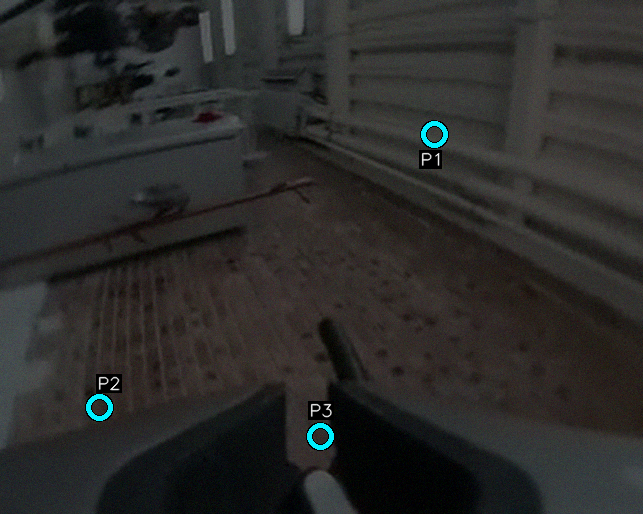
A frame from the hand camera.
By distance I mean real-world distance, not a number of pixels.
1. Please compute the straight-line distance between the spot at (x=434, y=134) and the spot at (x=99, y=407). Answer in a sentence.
A straight line from the spot at (x=434, y=134) to the spot at (x=99, y=407) would be 2393 mm long.
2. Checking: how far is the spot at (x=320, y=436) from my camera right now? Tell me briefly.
The scene depth at the spot at (x=320, y=436) is 834 mm.
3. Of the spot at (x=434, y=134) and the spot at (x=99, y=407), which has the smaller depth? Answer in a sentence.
Of the spot at (x=99, y=407) and the spot at (x=434, y=134), the one nearer the lens is the spot at (x=99, y=407).
